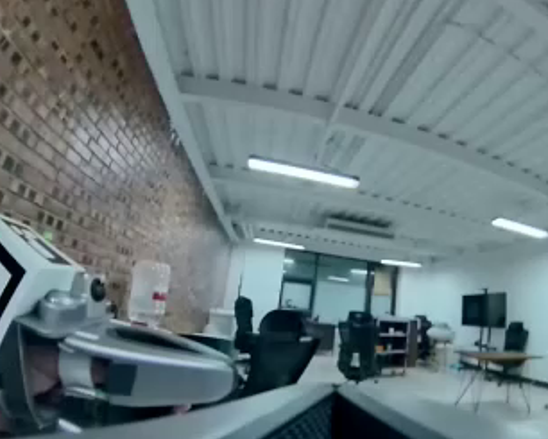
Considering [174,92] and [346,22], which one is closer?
[346,22]

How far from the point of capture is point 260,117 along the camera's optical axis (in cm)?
272.9

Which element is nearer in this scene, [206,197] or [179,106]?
[179,106]

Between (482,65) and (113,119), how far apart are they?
236.1 centimetres

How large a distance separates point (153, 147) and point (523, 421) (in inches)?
168.44

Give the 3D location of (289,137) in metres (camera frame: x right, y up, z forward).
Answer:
(0.150, 0.908, 2.966)

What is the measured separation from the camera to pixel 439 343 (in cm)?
423.8

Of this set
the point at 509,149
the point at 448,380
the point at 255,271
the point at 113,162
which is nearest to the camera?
the point at 113,162

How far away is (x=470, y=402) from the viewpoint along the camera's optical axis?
2.268m

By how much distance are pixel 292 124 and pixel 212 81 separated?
0.876m

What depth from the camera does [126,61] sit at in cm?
137.3

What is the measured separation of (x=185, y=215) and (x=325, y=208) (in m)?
2.567

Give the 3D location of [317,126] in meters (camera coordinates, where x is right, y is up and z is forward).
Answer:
(0.419, 0.951, 2.682)

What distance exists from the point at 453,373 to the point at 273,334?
464.4 centimetres

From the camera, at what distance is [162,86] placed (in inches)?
73.02

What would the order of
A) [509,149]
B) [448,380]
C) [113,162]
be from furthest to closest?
[448,380]
[509,149]
[113,162]

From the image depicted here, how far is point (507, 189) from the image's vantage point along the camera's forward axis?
106.39 inches

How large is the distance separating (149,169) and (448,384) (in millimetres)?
4681

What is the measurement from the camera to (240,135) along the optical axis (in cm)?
309.5

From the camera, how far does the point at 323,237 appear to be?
4.872 meters

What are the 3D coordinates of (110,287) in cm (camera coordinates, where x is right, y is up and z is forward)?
(-105.1, -39.8, 161.7)

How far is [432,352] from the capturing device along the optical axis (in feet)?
14.121

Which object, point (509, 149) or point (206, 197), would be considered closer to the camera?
point (509, 149)
